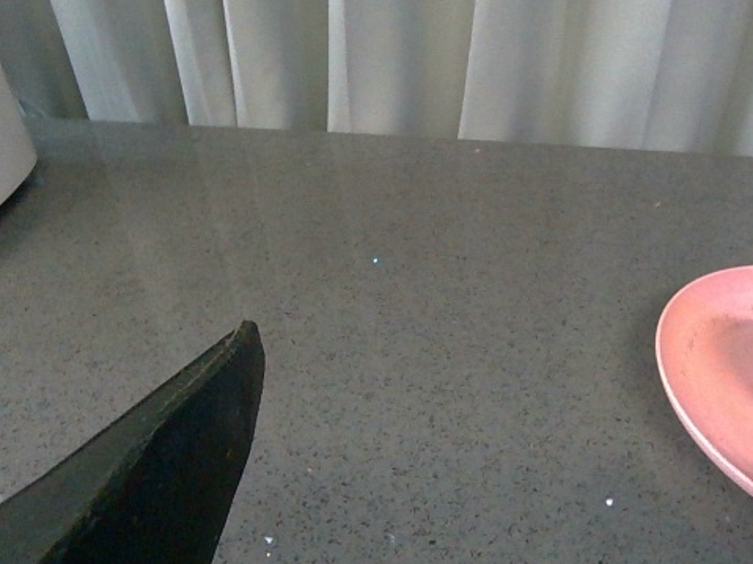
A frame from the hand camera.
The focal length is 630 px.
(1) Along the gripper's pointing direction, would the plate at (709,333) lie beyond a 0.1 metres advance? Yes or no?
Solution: Yes.
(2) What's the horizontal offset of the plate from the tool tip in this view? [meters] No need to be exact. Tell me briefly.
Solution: Estimate: 0.18 metres to the right.
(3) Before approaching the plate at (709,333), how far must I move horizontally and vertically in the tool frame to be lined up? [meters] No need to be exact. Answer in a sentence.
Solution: Shift 0.18 metres to the right and 0.23 metres down.
